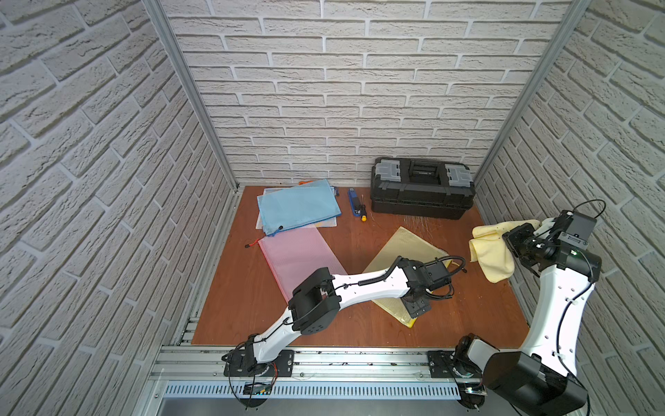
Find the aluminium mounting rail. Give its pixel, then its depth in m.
(361, 366), 0.772 m
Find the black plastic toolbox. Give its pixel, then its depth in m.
(427, 188), 0.998 m
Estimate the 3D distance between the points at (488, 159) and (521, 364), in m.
0.938
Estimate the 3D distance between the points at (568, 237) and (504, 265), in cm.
23.8
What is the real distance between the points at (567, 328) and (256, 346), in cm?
64.3
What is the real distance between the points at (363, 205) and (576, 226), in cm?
73.7
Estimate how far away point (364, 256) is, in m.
0.984
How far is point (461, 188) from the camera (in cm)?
98.3
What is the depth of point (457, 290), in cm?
91.0
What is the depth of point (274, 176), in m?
1.233
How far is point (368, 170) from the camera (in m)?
1.192
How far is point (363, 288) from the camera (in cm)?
52.3
